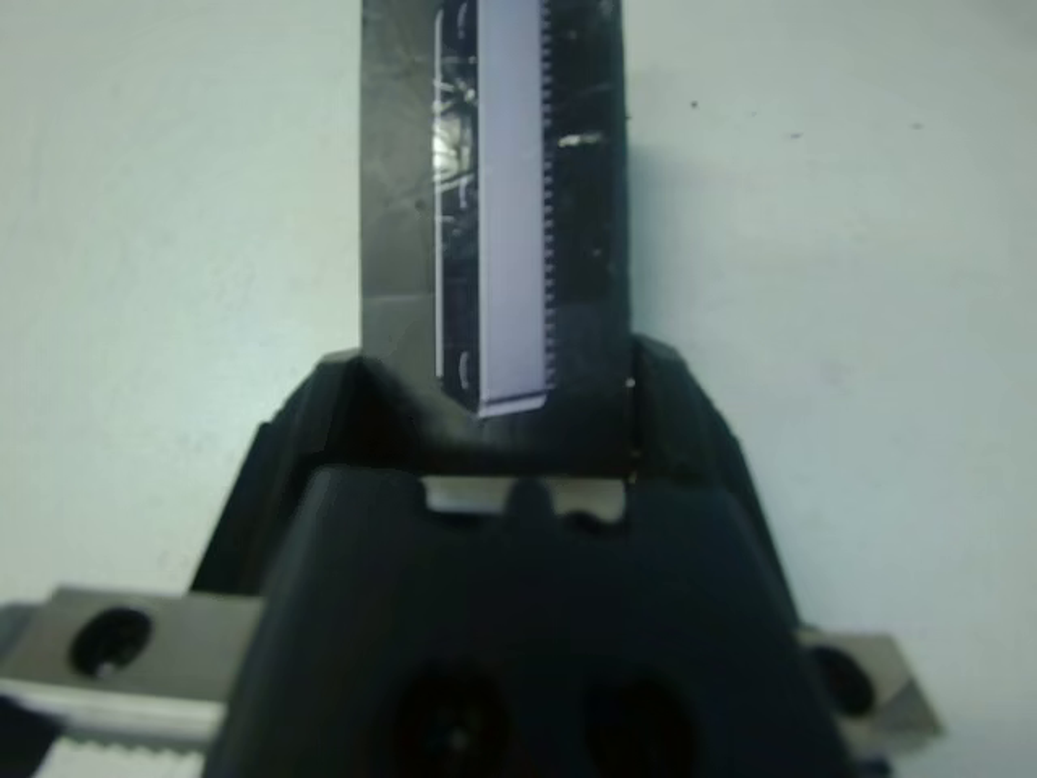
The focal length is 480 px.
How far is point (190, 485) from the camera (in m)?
0.123
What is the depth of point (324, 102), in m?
0.168
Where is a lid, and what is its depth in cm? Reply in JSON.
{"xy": [495, 213], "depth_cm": 9.1}
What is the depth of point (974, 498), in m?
0.101
